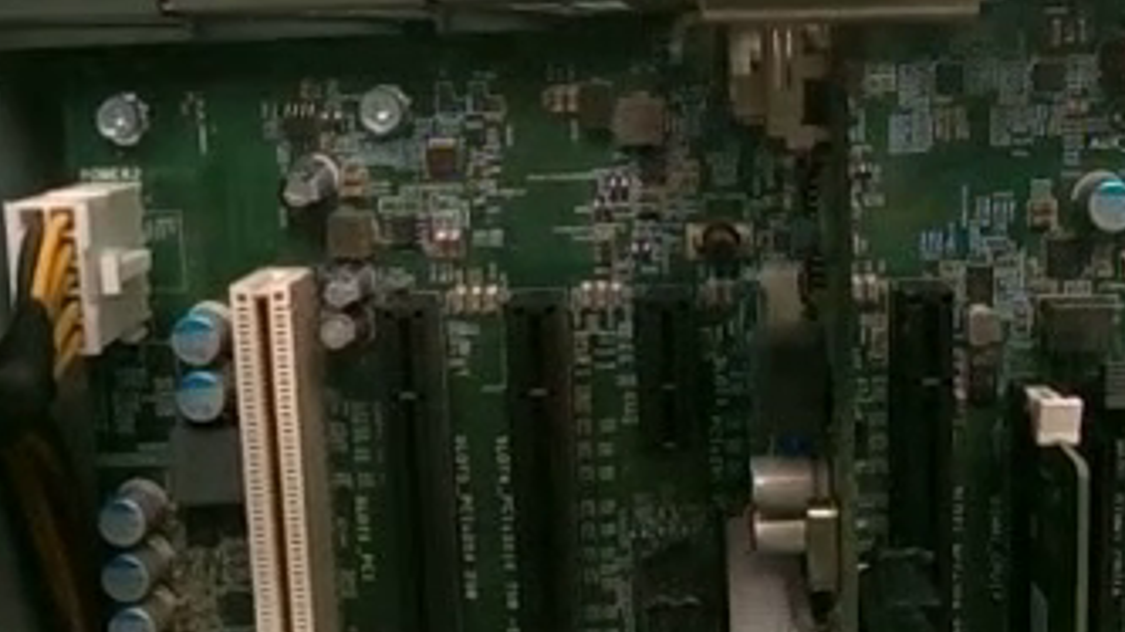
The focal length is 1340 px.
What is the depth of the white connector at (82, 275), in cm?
19.9
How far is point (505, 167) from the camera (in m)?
0.212
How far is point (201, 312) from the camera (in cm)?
20.8
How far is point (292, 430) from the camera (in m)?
0.205
